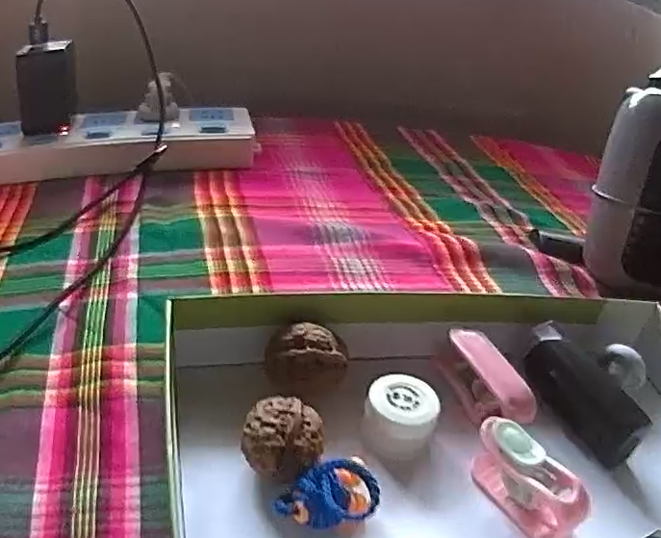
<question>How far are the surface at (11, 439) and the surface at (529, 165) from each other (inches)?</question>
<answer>Around 19.7 in</answer>
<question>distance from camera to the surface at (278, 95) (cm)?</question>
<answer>Around 60.3 cm</answer>
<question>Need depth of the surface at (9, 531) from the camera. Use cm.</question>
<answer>Around 16.2 cm</answer>
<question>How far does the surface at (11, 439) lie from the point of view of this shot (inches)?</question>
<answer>Around 7.7 in</answer>
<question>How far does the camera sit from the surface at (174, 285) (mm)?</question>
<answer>Around 288 mm</answer>
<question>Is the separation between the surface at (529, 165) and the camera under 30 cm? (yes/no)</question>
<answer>No</answer>
